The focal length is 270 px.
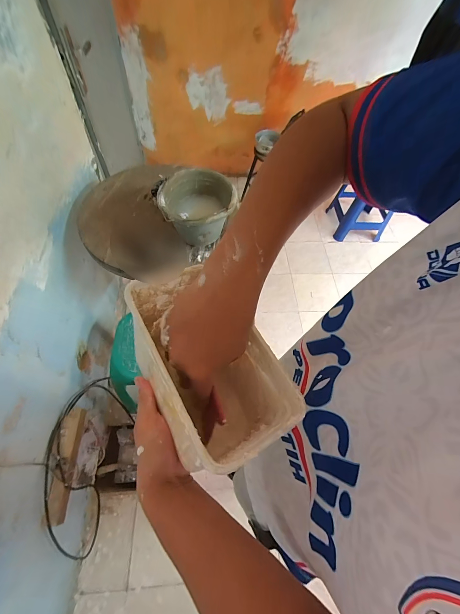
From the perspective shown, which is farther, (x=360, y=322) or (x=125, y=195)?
(x=125, y=195)

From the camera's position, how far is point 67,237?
109.3 centimetres

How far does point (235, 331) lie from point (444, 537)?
172mm

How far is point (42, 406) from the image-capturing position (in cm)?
84.6

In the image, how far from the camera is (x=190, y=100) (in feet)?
7.232

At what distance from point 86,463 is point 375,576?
126.1 centimetres

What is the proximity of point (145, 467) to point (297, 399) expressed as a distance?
0.604ft

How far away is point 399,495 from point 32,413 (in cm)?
96.6

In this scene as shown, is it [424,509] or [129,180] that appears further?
[129,180]

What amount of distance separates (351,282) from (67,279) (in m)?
1.748

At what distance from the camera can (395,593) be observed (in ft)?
0.514

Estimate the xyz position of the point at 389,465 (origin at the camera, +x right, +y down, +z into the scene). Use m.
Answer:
(0.110, 0.109, 0.183)

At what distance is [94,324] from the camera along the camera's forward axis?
1.278 metres

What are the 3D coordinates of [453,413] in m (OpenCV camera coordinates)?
(0.130, 0.062, 0.155)

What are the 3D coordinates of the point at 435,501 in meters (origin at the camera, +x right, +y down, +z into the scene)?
(0.115, 0.109, 0.148)

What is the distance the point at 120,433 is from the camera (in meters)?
1.281

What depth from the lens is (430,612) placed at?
14.1cm

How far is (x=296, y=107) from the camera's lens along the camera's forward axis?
212.4 cm

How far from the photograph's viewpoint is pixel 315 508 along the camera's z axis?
0.267 m

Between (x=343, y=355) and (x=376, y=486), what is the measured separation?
12.0 centimetres

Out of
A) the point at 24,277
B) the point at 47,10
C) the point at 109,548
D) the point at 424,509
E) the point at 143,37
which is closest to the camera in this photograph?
the point at 424,509

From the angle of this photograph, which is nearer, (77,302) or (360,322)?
(360,322)

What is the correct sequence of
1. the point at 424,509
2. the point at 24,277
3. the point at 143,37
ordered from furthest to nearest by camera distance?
the point at 143,37 → the point at 24,277 → the point at 424,509
